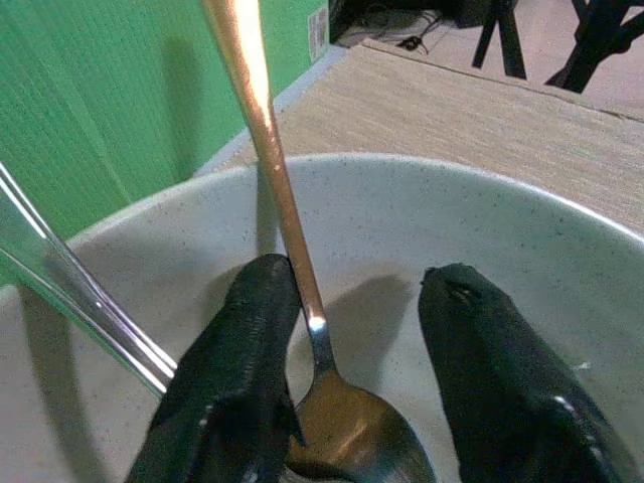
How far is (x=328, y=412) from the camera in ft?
0.353

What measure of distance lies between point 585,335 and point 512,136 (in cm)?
14.1

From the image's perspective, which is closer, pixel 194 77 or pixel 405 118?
pixel 194 77

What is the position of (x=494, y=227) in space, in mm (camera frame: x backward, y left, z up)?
(-103, -43, 3)

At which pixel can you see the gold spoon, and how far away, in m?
(296, 238), 0.107 m

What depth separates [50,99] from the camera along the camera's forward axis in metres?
0.125

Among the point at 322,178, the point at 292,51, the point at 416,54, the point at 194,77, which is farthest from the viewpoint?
the point at 416,54

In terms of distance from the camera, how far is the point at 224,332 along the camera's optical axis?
2.84 inches

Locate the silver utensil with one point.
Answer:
(81, 303)

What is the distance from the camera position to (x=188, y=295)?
0.359 ft

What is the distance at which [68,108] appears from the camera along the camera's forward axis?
131 millimetres

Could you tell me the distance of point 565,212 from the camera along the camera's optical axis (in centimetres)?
9.5

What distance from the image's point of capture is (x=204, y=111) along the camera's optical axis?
0.591 ft

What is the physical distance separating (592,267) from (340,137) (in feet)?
0.490

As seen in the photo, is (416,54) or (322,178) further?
(416,54)

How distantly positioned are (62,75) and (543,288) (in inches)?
5.96

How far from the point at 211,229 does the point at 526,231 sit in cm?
7.9

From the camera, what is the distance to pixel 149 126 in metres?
0.159

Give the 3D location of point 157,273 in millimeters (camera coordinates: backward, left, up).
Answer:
(-104, 43, -8)
